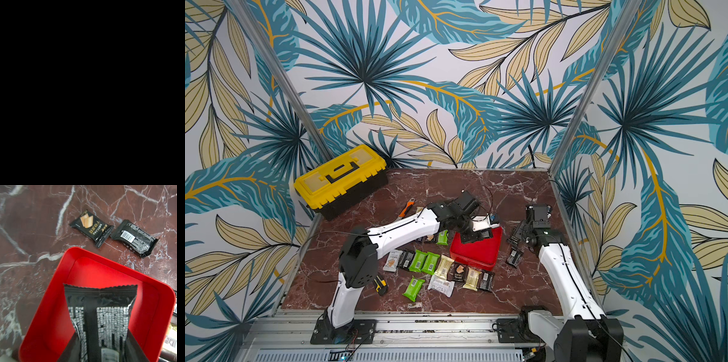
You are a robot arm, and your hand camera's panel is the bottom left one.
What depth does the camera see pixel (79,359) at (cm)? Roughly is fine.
7 cm.
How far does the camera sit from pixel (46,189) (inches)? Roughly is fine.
11 in.
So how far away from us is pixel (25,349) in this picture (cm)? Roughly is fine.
19 cm.
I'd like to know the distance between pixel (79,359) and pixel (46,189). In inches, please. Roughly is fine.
14 in.
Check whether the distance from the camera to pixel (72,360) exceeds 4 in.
No.
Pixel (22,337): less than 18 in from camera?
Yes.
